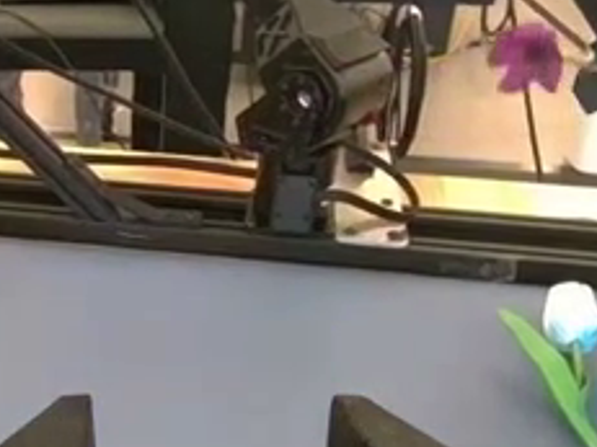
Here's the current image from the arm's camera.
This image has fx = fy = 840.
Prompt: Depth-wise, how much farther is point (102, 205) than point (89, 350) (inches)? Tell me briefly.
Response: Point (102, 205) sits 4.2 inches further back.

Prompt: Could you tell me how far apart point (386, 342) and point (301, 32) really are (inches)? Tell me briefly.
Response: Around 8.1 inches, point to point.

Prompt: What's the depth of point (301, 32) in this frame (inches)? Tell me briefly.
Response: 21.9 inches or so.

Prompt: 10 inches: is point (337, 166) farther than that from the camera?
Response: yep

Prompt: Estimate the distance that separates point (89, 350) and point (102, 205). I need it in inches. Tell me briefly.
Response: ~5.6 inches

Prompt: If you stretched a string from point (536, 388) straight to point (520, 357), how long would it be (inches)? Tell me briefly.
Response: I get 1.1 inches.

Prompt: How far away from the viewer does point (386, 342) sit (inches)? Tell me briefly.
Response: It's roughly 21.4 inches from the lens.

